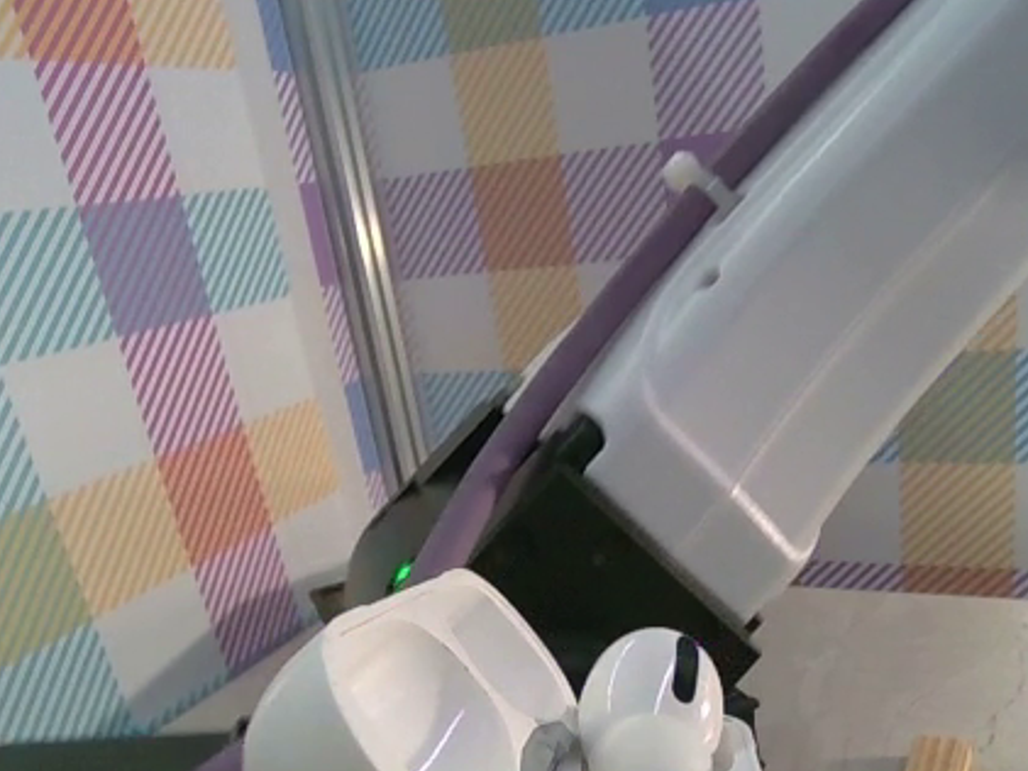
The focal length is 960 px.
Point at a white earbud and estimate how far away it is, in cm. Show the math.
Position in the image: (650, 706)
Endpoints: (579, 708), (721, 708)
Span in the image = 721 - 579 = 142 px
Physical span ≈ 1.3 cm
Depth = focal length × physical span / span in the image = 960 × 1.3 / 142 = 8.8 cm
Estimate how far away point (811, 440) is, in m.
0.178
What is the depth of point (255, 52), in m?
0.770
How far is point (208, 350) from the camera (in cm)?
74.0
